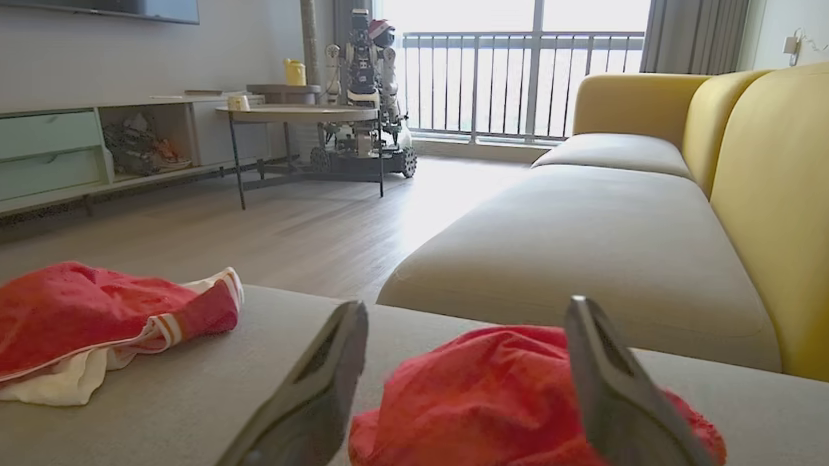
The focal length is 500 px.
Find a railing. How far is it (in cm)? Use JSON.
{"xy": [486, 80], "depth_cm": 379.1}
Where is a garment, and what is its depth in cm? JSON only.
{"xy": [73, 318], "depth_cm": 41.5}
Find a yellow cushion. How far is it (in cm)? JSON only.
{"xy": [718, 95], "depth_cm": 160.5}
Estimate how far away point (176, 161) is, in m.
2.46
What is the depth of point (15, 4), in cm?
186.8
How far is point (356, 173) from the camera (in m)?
3.02
